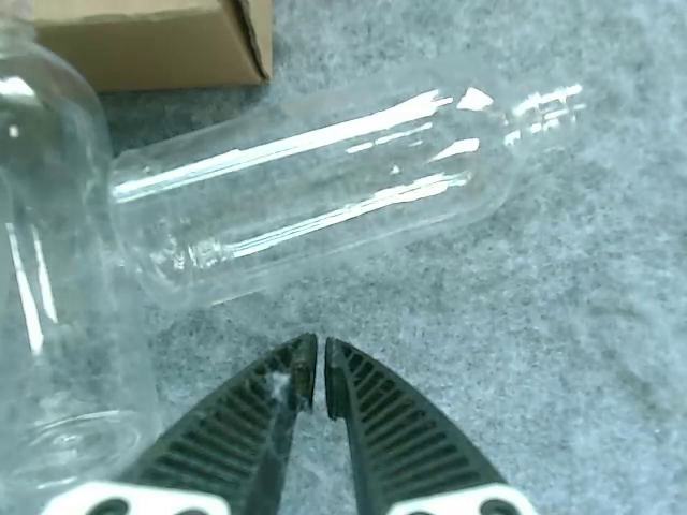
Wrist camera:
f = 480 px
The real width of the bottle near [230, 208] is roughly 0.049 m.
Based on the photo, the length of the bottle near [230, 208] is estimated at 0.140 m.
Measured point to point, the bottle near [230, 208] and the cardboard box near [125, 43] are 0.049 m apart.
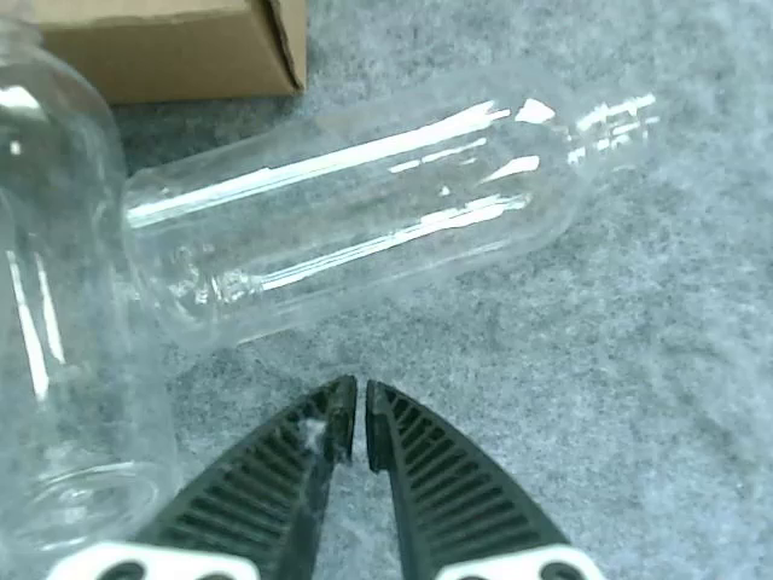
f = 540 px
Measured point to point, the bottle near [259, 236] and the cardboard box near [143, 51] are 0.048 m apart.
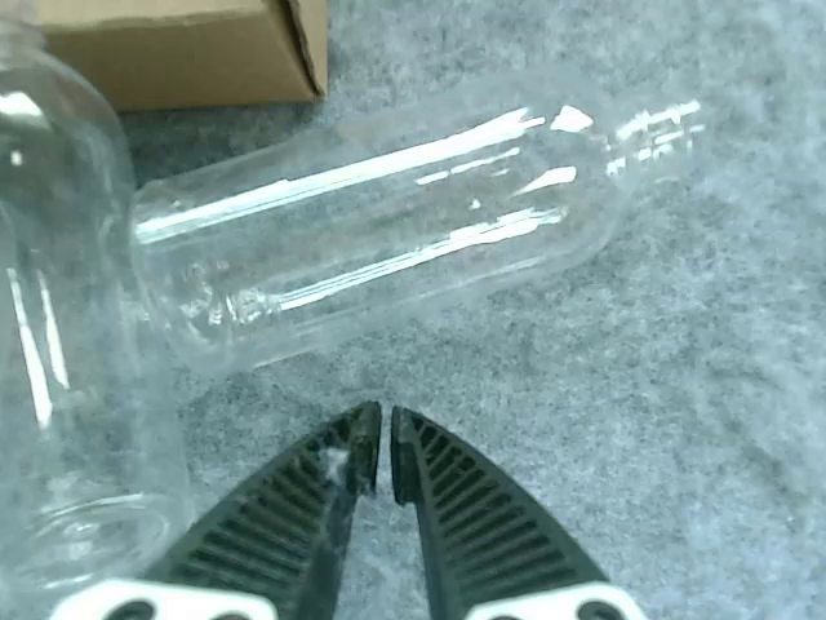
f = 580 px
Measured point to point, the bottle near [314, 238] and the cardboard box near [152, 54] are 0.050 m apart.
